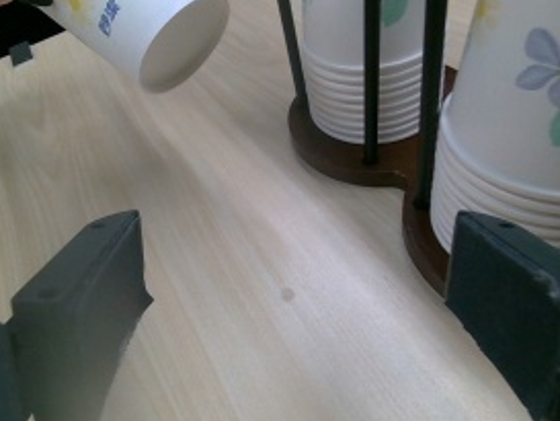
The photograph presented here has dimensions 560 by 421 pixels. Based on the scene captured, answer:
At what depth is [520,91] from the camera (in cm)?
12.2

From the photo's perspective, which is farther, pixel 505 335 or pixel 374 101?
pixel 374 101

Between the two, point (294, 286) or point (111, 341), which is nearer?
point (111, 341)

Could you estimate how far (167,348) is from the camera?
191mm

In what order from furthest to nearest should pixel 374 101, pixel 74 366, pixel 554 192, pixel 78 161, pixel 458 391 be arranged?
1. pixel 78 161
2. pixel 374 101
3. pixel 458 391
4. pixel 554 192
5. pixel 74 366

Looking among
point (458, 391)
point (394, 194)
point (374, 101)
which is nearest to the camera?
point (458, 391)

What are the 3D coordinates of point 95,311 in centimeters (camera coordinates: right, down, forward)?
(-2.9, 1.6, 7.0)

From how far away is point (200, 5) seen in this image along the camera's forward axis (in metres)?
0.175

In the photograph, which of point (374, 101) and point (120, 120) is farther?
point (120, 120)

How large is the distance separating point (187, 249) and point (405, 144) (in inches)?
4.85

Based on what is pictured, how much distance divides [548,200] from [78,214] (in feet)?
0.766

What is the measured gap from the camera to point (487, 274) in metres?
0.087

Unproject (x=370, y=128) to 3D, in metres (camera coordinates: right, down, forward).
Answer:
(0.042, -0.038, 0.210)

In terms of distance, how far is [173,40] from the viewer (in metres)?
0.177

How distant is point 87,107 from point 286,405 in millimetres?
275

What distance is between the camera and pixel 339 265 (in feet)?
0.670

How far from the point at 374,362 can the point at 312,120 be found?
140 mm

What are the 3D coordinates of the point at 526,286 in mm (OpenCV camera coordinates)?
(41, 13, 76)

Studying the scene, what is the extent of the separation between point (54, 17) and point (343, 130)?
0.145 m

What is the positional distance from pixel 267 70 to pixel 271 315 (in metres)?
0.199

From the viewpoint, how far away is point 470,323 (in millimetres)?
93

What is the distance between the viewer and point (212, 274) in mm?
213

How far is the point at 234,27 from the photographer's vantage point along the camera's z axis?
15.12 inches
